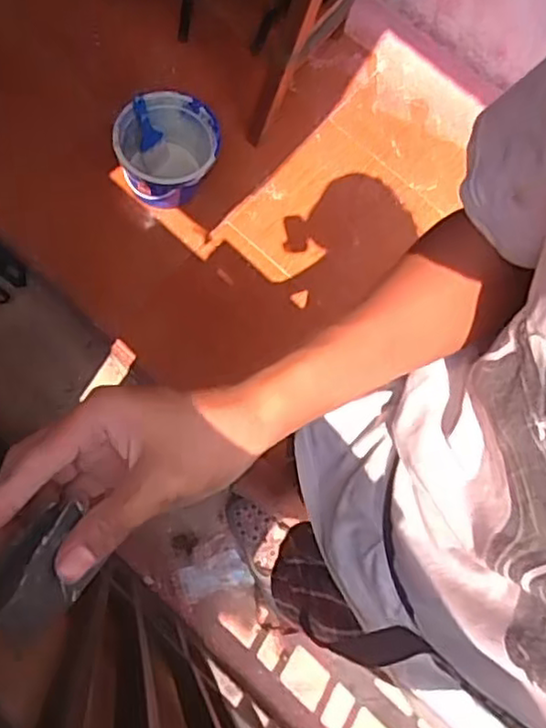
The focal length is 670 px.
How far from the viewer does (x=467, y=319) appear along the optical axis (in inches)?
17.52

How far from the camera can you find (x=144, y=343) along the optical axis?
5.067 ft

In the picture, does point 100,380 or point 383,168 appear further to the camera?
point 383,168

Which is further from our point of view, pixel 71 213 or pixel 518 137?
pixel 71 213

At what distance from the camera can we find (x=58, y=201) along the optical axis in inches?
62.60

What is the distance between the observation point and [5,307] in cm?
155.0

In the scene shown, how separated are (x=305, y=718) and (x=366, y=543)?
1127 millimetres

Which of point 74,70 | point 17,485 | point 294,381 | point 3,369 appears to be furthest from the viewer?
point 74,70

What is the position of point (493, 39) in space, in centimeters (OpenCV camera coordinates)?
(56.0, -84.1, 174.3)

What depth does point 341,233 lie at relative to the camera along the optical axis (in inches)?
66.85

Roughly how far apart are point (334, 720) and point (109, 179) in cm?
133.2

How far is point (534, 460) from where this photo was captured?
1.197 feet

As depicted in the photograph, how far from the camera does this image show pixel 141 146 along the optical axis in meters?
1.534

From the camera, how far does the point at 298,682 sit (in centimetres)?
152.9

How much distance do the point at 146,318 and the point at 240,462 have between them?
1253 mm

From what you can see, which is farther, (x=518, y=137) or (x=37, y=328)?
(x=37, y=328)

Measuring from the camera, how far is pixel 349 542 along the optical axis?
57.7 cm

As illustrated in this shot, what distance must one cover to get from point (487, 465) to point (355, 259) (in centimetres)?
128.6

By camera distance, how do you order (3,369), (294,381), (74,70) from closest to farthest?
1. (294,381)
2. (3,369)
3. (74,70)

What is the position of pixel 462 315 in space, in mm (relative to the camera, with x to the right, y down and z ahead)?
(117, -33, 443)

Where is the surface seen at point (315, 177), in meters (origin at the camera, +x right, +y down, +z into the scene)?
(0.102, -0.480, 1.700)

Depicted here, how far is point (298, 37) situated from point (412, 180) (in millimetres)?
554

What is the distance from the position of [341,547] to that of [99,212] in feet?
4.134
